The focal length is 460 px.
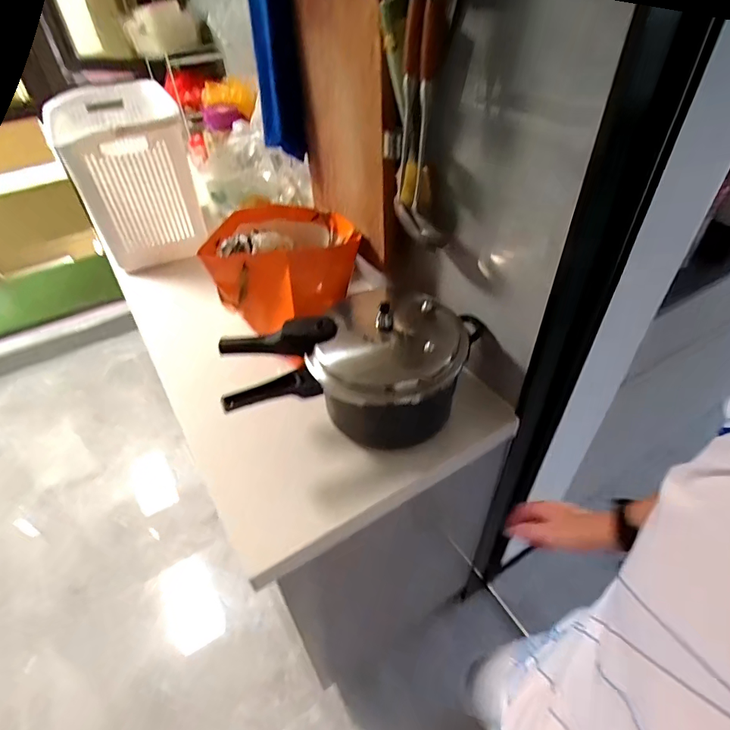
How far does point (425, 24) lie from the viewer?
58.2cm

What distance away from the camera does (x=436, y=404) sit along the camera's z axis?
897 mm

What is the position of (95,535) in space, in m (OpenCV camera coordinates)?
(-0.970, 0.611, 1.652)

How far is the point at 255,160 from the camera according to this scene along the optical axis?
3.887ft

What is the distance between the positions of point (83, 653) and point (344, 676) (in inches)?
30.14

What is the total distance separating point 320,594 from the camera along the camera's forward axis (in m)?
1.376

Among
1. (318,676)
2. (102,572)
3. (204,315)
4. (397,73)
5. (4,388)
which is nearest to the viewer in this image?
(397,73)

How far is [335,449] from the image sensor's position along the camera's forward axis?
0.790m

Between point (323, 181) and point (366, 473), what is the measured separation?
24.42 inches

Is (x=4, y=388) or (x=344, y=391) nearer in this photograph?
(x=344, y=391)

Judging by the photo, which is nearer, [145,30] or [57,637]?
[57,637]

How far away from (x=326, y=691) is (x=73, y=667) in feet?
2.441

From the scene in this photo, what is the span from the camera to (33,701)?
1283mm

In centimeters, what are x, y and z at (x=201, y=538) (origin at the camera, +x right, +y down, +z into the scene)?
(-56.1, 59.4, 157.3)

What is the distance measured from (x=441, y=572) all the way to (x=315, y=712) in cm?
51.0

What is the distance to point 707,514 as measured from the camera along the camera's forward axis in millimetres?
246

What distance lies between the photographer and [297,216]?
1.006 m

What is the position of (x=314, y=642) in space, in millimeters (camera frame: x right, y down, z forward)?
(-145, 798, 1323)

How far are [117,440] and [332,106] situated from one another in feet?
5.600

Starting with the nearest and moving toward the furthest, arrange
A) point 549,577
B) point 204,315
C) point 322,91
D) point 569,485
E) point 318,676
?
point 322,91
point 204,315
point 318,676
point 549,577
point 569,485

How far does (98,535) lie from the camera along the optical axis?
5.415ft

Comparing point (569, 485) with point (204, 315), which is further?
point (569, 485)

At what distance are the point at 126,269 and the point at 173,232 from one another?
15.5cm
